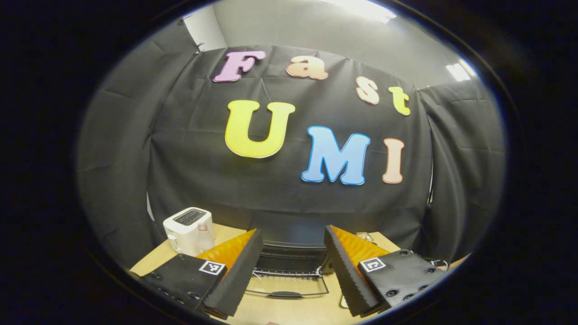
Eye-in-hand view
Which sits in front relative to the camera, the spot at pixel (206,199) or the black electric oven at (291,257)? the black electric oven at (291,257)
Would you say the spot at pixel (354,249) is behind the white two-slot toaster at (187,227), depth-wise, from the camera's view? no
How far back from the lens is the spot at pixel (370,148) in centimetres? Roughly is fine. ~71 cm
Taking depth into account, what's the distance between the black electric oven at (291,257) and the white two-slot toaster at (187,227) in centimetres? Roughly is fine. ~41 cm
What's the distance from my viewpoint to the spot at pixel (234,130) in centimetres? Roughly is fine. ~66 cm
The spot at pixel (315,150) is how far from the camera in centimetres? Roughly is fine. ~69 cm
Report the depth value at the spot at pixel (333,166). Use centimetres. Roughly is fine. ~70 cm
